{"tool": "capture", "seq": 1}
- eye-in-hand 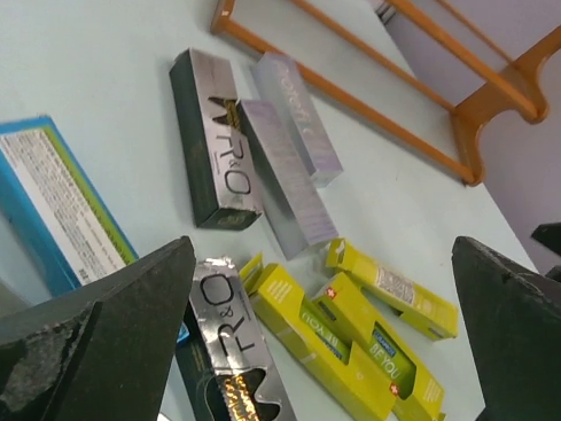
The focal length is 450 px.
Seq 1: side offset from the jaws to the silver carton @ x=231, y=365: 6.4 cm left
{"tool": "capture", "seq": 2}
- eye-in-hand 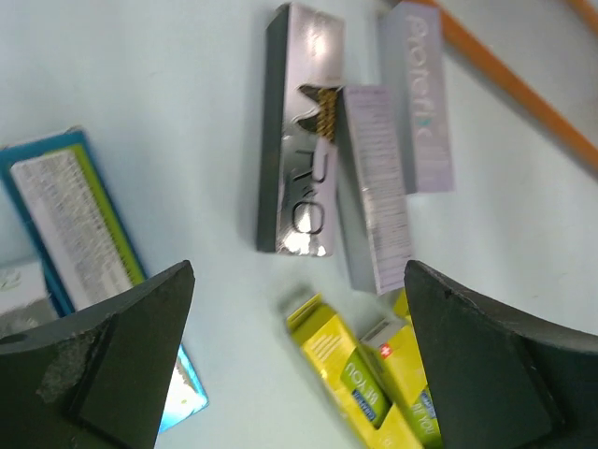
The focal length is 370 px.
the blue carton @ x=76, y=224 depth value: 20.3 cm
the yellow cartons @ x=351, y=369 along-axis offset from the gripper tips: 1.8 cm
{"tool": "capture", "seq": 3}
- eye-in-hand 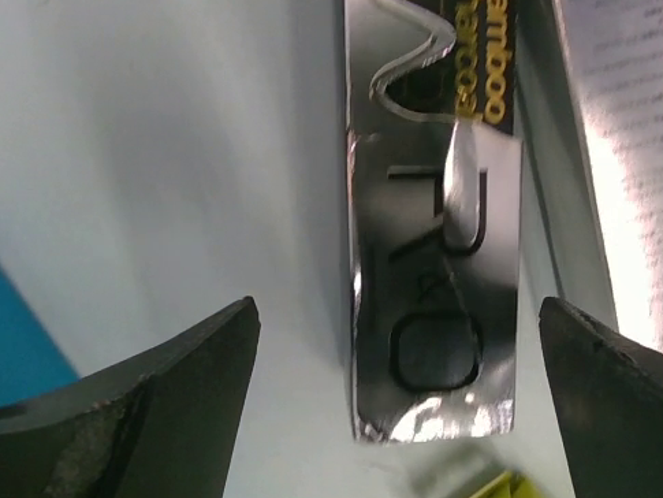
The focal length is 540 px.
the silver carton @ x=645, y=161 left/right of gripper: Right
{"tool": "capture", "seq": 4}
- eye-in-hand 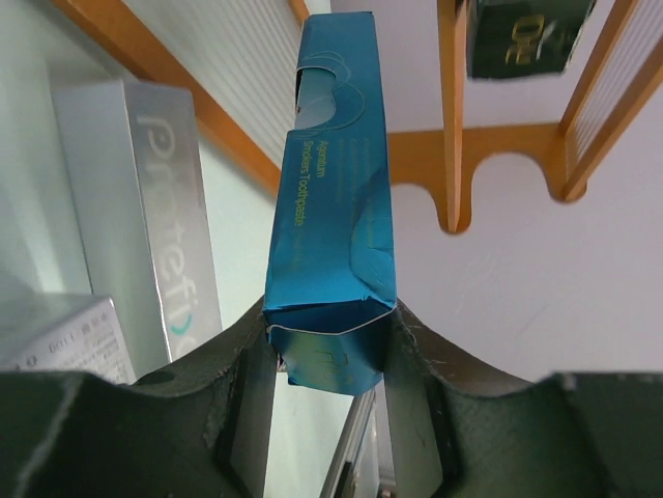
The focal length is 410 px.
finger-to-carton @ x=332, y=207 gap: 3.6 cm
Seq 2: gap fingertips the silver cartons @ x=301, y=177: 12.3 cm
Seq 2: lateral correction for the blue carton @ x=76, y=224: 12.5 cm left
